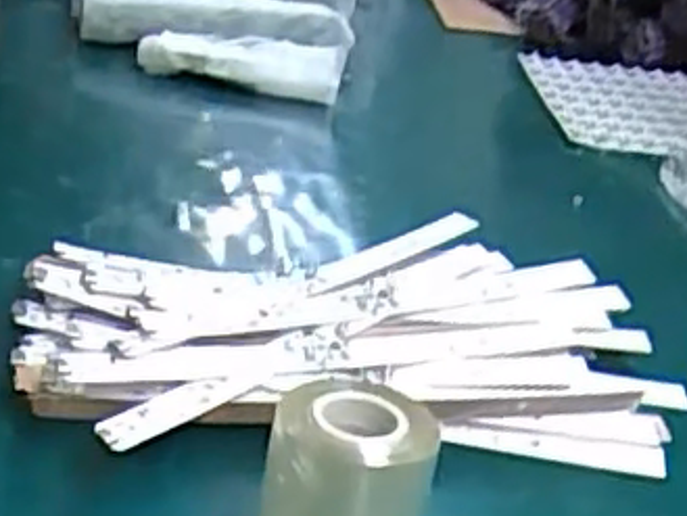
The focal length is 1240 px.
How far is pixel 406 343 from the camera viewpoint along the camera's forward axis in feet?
2.093

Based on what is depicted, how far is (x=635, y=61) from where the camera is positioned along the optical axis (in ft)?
4.318

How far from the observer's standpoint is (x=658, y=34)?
129.6 cm

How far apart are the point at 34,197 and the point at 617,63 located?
2.271ft

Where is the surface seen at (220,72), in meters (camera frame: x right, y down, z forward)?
(-0.108, -0.160, 1.079)

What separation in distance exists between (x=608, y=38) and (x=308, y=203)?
607mm

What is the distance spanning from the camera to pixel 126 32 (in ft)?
3.749

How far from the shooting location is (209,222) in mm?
821

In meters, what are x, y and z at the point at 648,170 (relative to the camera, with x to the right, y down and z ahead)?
(0.238, -0.068, 1.043)

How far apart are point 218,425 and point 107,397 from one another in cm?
5.5

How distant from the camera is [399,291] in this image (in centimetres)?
67.5

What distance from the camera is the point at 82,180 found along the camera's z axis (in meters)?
0.807

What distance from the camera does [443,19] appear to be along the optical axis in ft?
4.644

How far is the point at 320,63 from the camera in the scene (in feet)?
3.560

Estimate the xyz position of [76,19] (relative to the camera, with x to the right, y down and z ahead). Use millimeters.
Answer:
(-259, -230, 1189)

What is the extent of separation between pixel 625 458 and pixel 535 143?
0.588 meters

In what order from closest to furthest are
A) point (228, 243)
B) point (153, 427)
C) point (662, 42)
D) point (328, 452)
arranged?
point (328, 452) → point (153, 427) → point (228, 243) → point (662, 42)

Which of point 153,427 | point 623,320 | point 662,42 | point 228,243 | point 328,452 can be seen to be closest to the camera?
point 328,452

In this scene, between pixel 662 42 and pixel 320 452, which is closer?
pixel 320 452

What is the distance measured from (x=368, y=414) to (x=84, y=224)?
0.321 metres

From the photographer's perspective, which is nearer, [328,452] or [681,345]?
[328,452]

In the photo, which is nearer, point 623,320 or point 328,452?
point 328,452

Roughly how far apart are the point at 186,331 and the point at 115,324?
0.114ft
